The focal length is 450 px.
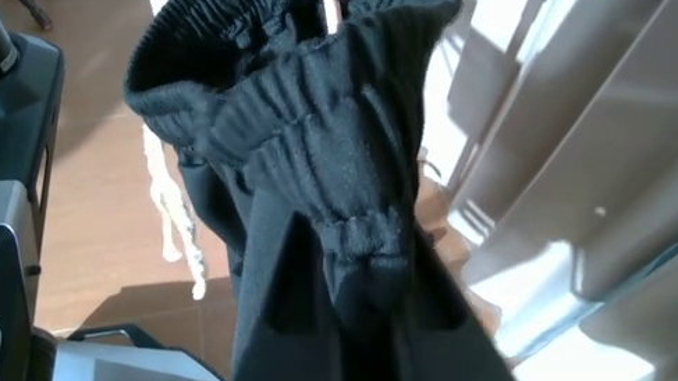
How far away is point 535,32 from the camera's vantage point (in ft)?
3.280

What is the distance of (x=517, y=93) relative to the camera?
1.012 m

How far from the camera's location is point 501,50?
3.590 ft

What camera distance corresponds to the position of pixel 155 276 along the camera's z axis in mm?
1278

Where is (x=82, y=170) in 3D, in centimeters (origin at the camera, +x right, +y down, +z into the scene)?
(-87.5, -7.0, 148.4)

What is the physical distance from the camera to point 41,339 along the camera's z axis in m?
0.430

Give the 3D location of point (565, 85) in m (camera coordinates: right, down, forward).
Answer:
(0.436, -0.202, 0.898)

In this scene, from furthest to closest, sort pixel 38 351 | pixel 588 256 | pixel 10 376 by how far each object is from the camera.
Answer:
pixel 588 256 → pixel 38 351 → pixel 10 376

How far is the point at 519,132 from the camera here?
3.417 feet

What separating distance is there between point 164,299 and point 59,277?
32.7 cm

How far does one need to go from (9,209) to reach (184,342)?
883mm

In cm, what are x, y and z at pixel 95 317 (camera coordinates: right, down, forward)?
(-67.3, 35.1, 118.5)

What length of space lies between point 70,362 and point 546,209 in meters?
1.031

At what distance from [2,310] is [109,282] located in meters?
0.982

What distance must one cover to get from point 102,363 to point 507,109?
3.402ft

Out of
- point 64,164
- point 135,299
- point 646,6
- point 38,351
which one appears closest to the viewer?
point 38,351

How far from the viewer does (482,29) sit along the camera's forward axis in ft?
3.641

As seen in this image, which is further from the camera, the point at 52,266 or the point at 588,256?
the point at 52,266

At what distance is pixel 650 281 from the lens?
68.0 cm

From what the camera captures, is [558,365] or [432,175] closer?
[558,365]

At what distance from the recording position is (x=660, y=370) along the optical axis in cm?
76.2

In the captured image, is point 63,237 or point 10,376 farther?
point 63,237

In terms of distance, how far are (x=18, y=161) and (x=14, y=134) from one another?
0.038 m
